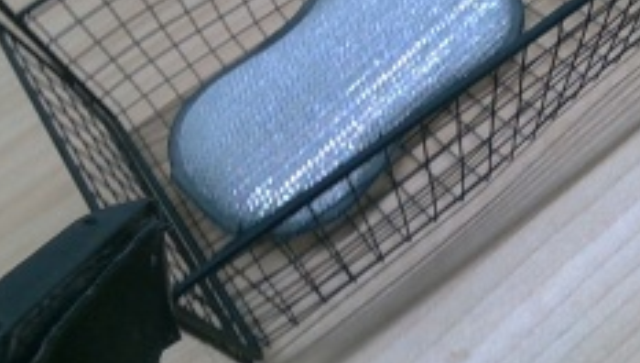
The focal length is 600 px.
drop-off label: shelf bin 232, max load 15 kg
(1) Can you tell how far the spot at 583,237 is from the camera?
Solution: about 214 mm
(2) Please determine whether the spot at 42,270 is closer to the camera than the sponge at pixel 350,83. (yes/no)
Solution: yes
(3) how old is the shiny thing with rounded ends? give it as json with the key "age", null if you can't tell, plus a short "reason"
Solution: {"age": null, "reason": "can't tell its age from a photo"}
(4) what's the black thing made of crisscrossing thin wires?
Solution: a wire mesh basket
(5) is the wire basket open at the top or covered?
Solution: open at the top
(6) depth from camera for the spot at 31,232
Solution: about 284 mm
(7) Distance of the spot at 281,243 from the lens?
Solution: about 243 mm
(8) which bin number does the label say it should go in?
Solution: bin 232
